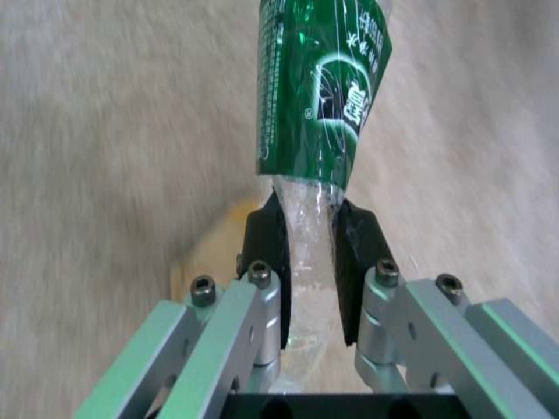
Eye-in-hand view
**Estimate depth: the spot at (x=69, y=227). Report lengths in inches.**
Estimated at 7.8 in.

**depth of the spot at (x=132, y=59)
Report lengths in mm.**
Maybe 207 mm.

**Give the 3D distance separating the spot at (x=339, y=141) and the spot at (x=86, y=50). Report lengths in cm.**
I'd say 18.9 cm.

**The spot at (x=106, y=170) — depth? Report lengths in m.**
0.204 m or so.

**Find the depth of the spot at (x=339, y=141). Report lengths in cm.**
The depth is 10.7 cm.

